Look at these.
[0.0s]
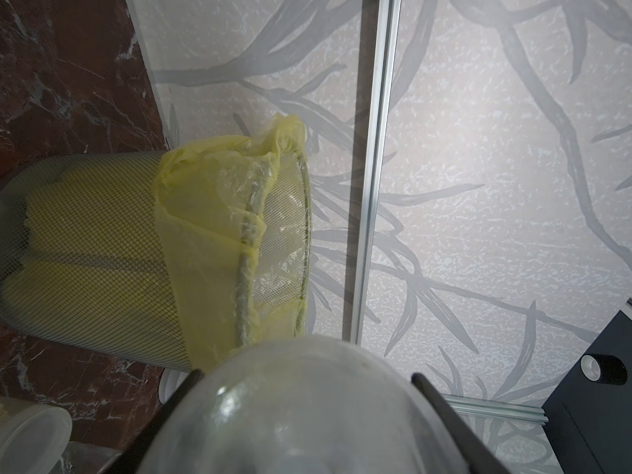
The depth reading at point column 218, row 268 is 17 centimeters.
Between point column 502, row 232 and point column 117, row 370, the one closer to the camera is point column 117, row 370.
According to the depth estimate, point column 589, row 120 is 41 centimeters from the camera.
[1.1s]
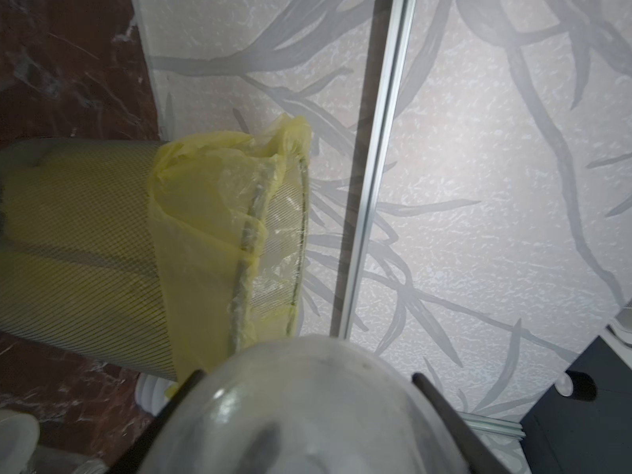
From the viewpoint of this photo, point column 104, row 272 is 20 centimeters away.
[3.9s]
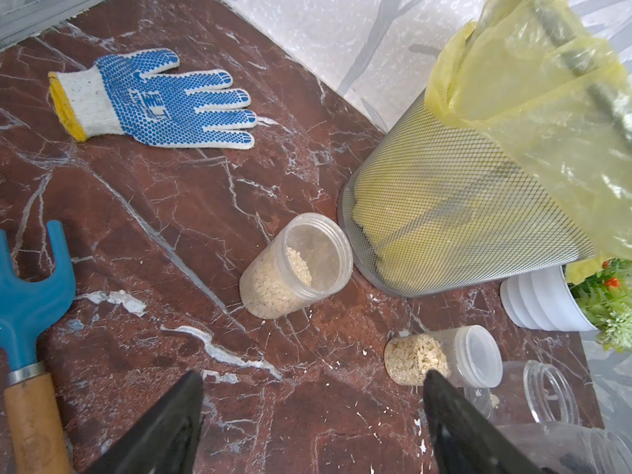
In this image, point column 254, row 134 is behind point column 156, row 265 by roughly 12 centimeters.
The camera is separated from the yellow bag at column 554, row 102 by 16 centimeters.
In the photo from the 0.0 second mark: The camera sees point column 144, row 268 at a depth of 21 centimeters.
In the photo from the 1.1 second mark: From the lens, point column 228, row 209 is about 16 centimeters away.
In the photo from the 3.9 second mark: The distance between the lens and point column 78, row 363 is 21 centimeters.
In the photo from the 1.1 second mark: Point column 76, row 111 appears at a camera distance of 32 centimeters.
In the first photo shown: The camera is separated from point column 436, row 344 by 72 centimeters.
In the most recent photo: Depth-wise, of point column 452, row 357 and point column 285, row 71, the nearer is point column 452, row 357.
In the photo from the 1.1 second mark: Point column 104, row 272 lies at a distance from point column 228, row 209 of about 12 centimeters.
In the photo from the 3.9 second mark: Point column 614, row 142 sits 14 centimeters from the camera.
